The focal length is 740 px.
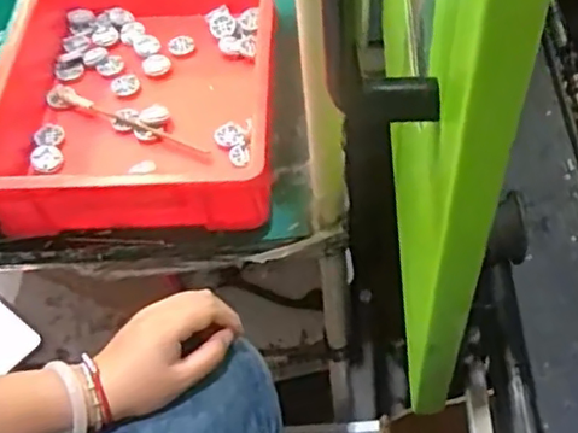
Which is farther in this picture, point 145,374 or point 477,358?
point 145,374

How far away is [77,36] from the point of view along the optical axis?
918mm

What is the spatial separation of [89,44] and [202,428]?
1.674ft

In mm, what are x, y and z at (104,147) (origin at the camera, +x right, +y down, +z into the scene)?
(-196, -74, 810)

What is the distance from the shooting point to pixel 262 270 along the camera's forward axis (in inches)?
40.06

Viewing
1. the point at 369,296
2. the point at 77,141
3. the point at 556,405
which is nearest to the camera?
the point at 556,405

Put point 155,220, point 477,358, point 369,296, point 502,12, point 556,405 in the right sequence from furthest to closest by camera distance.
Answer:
point 369,296, point 155,220, point 556,405, point 477,358, point 502,12

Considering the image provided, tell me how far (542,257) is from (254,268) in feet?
1.527

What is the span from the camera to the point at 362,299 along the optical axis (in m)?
1.506

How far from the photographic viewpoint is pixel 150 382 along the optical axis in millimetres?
582

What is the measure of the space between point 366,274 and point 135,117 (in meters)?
0.782

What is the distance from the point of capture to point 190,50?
879mm

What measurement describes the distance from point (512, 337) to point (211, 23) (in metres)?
0.552

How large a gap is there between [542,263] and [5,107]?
0.580 metres

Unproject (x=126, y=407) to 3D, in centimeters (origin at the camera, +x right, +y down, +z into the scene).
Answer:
(-12.5, 14.7, 58.6)

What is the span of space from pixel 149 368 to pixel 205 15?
1.581 feet

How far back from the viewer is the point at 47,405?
1.883ft

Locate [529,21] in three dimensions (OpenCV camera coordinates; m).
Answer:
(0.086, -0.070, 0.260)

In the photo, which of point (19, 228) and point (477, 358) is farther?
point (19, 228)

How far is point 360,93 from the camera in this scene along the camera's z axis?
0.370 m

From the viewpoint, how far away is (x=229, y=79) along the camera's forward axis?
2.748 feet

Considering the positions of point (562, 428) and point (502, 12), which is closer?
point (502, 12)

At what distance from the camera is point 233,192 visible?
0.674 metres
